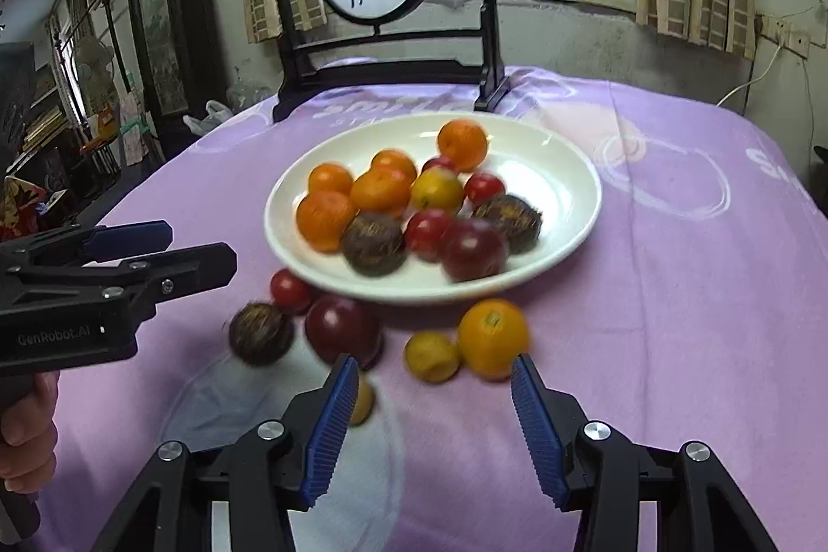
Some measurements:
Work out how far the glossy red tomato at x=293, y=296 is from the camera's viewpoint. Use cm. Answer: 20.4 centimeters
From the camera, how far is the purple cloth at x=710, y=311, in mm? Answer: 181 millimeters
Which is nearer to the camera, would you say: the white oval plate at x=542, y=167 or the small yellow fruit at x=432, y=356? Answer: The small yellow fruit
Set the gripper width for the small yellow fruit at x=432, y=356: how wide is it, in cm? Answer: 2.8 centimeters
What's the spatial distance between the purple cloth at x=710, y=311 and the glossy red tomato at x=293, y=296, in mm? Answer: 265 millimeters
